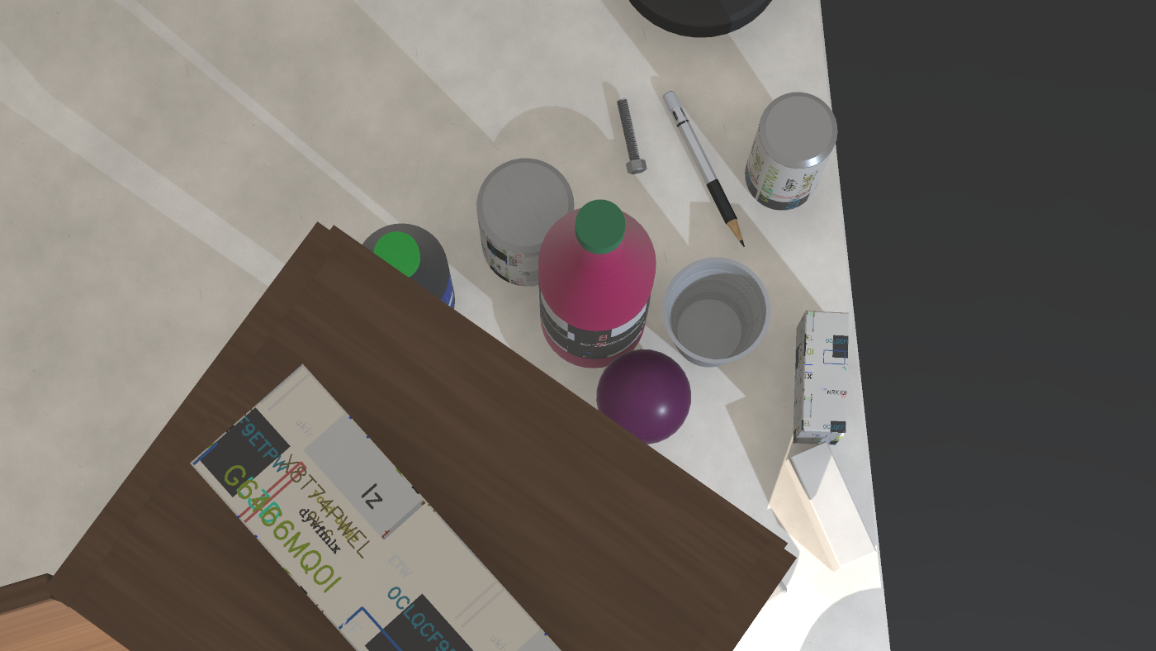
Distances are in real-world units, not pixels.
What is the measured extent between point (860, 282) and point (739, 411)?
850 millimetres

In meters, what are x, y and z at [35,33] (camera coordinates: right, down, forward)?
(-0.398, -0.214, 1.783)

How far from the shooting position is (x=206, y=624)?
122.5cm

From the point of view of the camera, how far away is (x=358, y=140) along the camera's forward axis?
1770mm

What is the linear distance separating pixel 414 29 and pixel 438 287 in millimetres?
247

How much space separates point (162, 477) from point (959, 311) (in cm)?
145.7

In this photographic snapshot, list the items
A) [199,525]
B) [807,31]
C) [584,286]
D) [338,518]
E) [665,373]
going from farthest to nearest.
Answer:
[807,31]
[665,373]
[584,286]
[199,525]
[338,518]

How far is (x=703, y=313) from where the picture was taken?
5.727ft

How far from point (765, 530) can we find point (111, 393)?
66.0 centimetres

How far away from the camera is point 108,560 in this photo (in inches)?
48.44

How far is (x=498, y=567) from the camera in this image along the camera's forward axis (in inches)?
48.48

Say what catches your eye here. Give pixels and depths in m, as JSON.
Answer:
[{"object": "cup", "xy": [716, 311], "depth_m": 1.746}, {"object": "can", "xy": [520, 216], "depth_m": 1.636}]

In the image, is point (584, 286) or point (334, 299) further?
point (584, 286)

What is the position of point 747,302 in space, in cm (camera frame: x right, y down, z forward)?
(11.9, -1.6, 170.9)

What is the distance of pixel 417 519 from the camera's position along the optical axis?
101.4cm

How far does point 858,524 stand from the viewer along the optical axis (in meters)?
1.684

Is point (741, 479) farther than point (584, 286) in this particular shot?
Yes

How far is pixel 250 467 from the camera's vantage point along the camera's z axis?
101.7 cm
